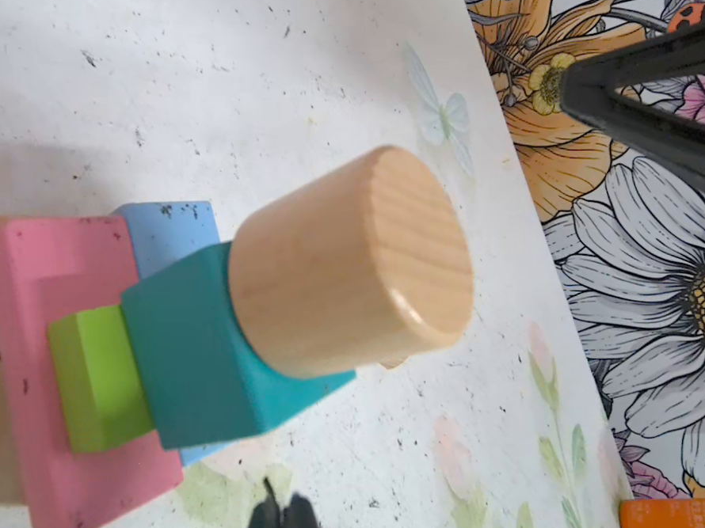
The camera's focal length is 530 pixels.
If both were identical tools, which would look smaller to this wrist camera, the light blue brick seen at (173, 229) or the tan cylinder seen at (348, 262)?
The light blue brick
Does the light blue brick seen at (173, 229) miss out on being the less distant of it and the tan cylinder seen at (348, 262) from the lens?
Yes
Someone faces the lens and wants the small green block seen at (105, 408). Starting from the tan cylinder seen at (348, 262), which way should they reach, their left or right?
Right
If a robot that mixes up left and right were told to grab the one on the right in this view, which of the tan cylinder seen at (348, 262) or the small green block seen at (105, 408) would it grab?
The small green block
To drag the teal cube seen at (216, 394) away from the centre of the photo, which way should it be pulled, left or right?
Left
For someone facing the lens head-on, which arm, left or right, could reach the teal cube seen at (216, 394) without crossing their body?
Right
